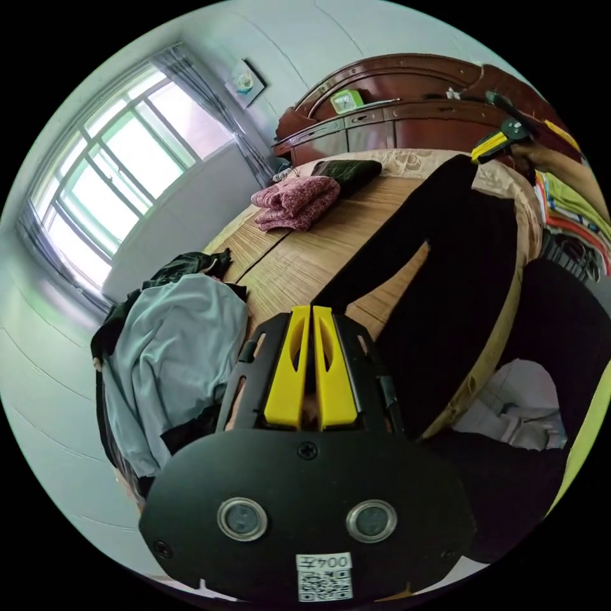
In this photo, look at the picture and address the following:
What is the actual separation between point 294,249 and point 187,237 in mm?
1895

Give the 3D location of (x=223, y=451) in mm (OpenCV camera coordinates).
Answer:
(-27, 45, 43)

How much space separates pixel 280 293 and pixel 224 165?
2149mm

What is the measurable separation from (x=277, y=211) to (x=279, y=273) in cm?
28.8

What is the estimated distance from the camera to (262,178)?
1877 millimetres

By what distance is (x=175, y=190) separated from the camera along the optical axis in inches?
56.56

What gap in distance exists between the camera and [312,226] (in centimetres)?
70.8

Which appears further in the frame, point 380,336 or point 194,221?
point 194,221

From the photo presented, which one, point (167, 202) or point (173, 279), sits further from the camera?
point (167, 202)

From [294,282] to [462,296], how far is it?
0.458m

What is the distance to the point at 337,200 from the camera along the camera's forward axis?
2.457 feet

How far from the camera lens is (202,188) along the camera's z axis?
1.597 metres

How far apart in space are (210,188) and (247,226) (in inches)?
48.80

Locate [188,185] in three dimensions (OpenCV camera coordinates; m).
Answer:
(-1.368, -1.434, 1.489)

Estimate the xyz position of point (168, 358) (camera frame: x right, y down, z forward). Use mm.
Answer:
(-411, 141, 427)

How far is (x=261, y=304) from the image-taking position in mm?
593

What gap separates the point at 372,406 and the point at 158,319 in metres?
0.669

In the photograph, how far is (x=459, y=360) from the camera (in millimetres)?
236

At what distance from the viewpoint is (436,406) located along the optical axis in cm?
22.5

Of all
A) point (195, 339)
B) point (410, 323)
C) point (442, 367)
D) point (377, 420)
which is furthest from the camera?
point (195, 339)

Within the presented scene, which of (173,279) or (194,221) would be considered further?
(194,221)

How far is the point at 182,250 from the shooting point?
1.807 metres

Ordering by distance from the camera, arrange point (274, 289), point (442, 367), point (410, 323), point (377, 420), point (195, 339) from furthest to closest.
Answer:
1. point (274, 289)
2. point (195, 339)
3. point (410, 323)
4. point (442, 367)
5. point (377, 420)
